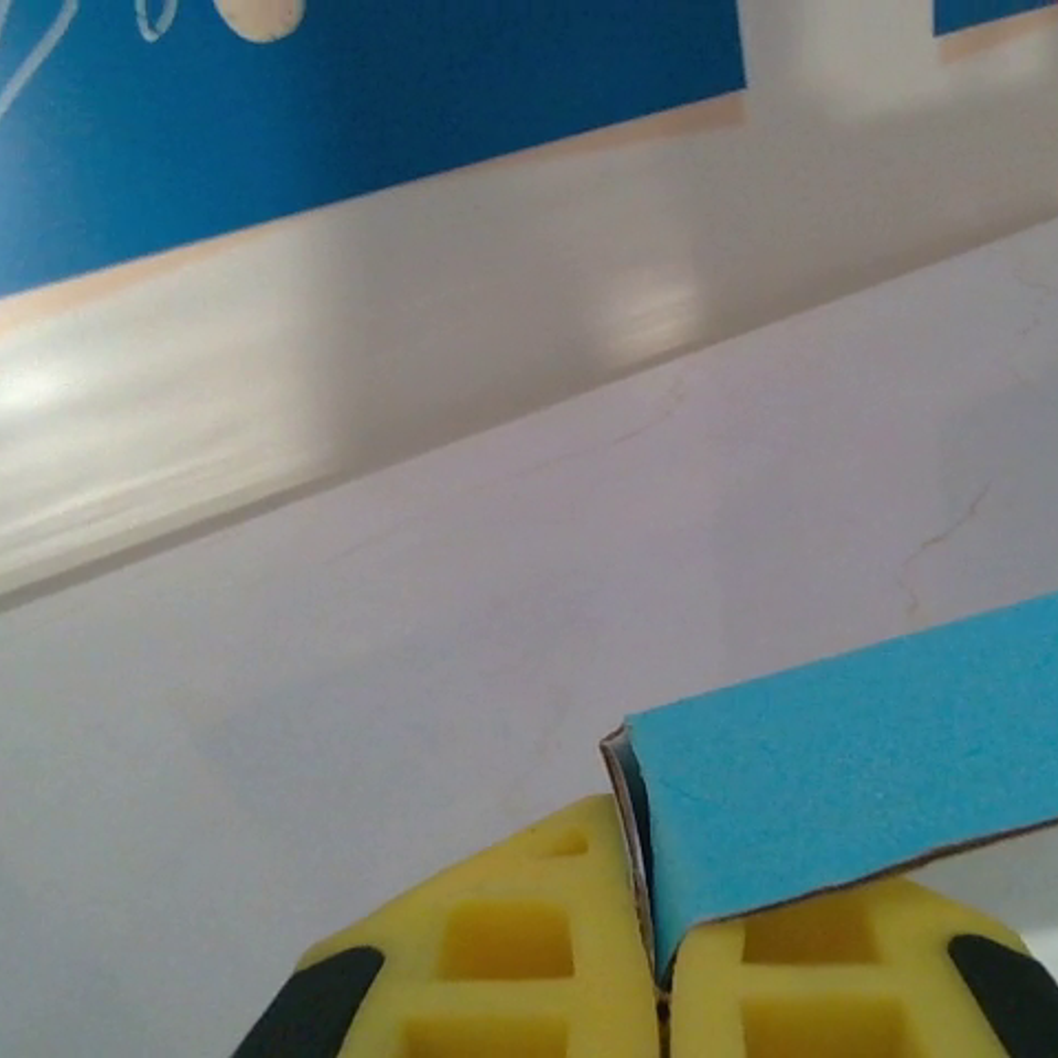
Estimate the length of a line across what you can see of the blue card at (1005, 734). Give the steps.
Actual size ≈ 2.0 cm
Endpoints: (971, 620), (1033, 825)
Size in the image = √((1033 − 971)² + (825 − 620)²) = 214 px
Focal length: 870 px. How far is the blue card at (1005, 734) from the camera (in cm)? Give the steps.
Distance from the camera = focal length × actual size ÷ size in the image = 870 × 2.0 ÷ 214 = 8.1 cm
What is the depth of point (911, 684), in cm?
8.1
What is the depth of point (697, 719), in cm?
8.0
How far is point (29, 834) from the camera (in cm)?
28.1
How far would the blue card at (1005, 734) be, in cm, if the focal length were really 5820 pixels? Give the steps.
Distance from the camera = focal length × actual size ÷ size in the image = 5820 × 2.0 ÷ 214 = 54.4 cm
